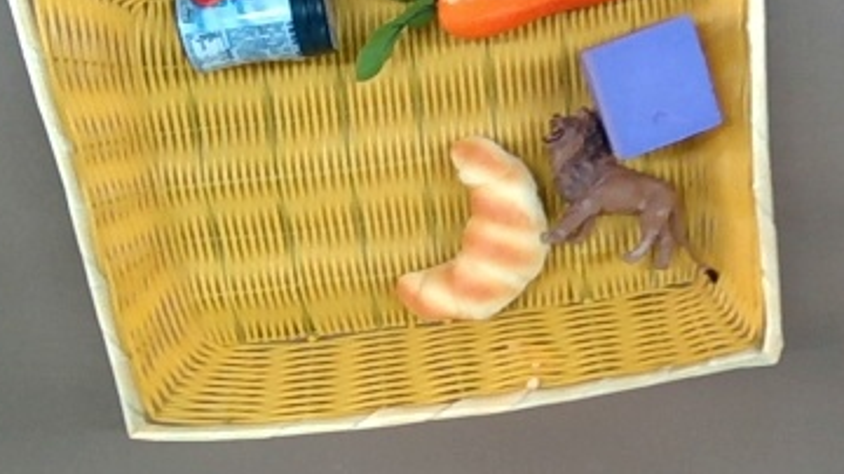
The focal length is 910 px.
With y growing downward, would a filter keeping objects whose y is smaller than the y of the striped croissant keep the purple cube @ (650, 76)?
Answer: Yes.
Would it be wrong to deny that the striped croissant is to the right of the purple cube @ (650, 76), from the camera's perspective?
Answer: No.
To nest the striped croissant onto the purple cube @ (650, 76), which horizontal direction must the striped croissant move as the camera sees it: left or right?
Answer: Right.
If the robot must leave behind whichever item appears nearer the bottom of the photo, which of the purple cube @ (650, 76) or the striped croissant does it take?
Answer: The purple cube.
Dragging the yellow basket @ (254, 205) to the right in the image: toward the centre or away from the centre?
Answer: Toward the centre.
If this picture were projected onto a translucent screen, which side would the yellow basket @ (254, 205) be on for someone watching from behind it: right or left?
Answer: Right.
